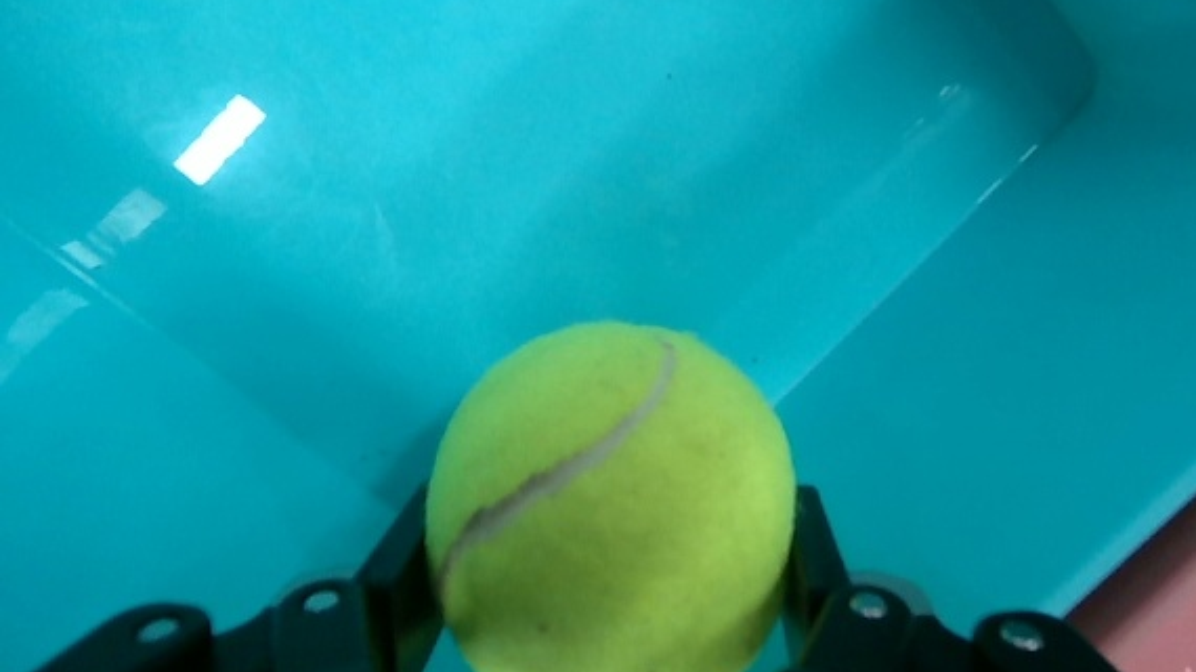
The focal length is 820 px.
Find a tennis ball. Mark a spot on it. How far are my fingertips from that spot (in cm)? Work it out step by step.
Where the fingertips would meet: at (623, 523), depth ≈ 16.4 cm
Tennis ball: at (613, 486), depth ≈ 11.9 cm
Ahead = object depth - fingertip depth = 11.9 - 16.4 = -4.5 cm
Right of the fingertips ≈ 0.2 cm
Down from the fingertips ≈ -2.2 cm
Distance = sqrt(ahead^2 + right^2 + down^2) = sqrt((-4.5)^2 + 0.2^2 + (-2.2)^2) = 5.0 cm
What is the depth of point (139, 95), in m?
0.191
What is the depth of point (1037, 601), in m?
0.138
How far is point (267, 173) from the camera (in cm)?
20.0
